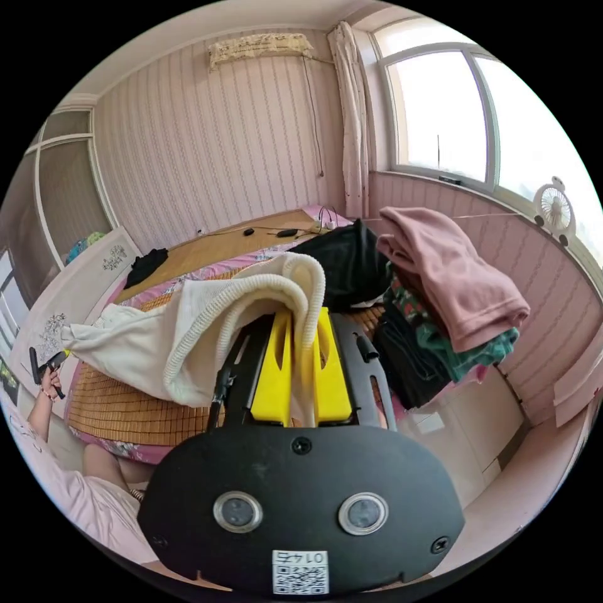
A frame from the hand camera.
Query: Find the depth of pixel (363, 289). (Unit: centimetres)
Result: It's roughly 51.3 cm from the lens.
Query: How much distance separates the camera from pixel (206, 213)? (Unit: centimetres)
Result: Roughly 152.6 cm.
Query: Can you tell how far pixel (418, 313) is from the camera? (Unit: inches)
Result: It's about 11.9 in away.
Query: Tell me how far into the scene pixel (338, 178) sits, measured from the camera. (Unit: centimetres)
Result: Maybe 162.9 cm.
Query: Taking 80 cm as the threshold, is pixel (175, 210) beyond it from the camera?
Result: Yes
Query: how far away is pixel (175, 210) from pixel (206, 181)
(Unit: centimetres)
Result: Best guess: 44.0 cm.
